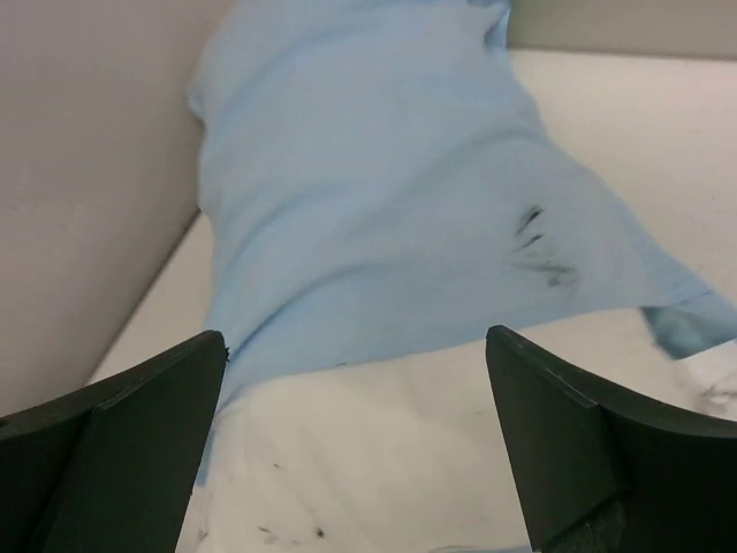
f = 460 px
(1) How far must the end effector move forward until its tips are level with the pale blue pillowcase at pixel (380, 196)? Answer in mm. Reply in plain English.
Solution: The remaining forward travel before the fingers are even with the pale blue pillowcase at pixel (380, 196) is 152 mm.
(2) Can you confirm the jaws are lined up with the white pillow at pixel (392, 462) to within 50 mm? Write 1 for yes and 0 for no.
Solution: 0
(3) What is the distance between the camera and the white pillow at pixel (392, 462)? Answer in mm. Reply in plain English.
Solution: The camera is separated from the white pillow at pixel (392, 462) by 244 mm.
(4) Does the end effector need a leftward or rightward shift to align with the pale blue pillowcase at pixel (380, 196)? Reply in plain English.
Solution: To grasp the pale blue pillowcase at pixel (380, 196), the jaws have to slide right.
